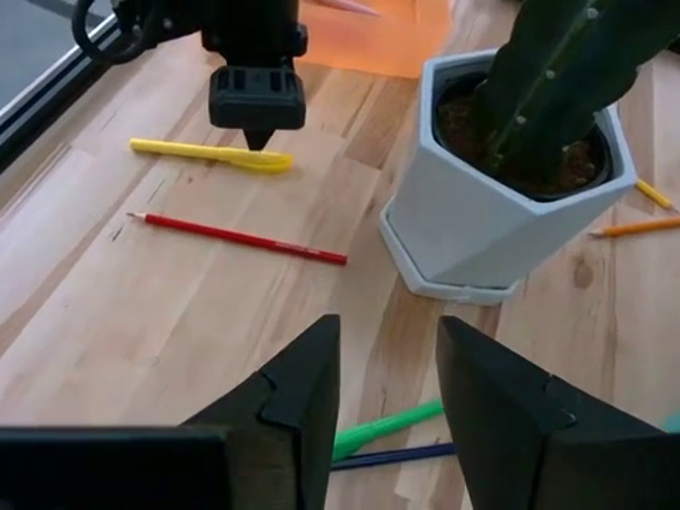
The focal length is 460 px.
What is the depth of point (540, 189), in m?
0.272
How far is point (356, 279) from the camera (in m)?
0.360
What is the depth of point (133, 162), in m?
0.381
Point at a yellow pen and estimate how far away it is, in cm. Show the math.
Position in the image: (211, 153)
Edges: (130, 147), (291, 165)
Apparent size = sqrt((291 - 130)**2 + (165 - 147)**2) = 162 px
Physical size ~ 13.5 cm
Depth = focal length * physical size / apparent size = 460 * 13.5 / 162 = 38.3 cm
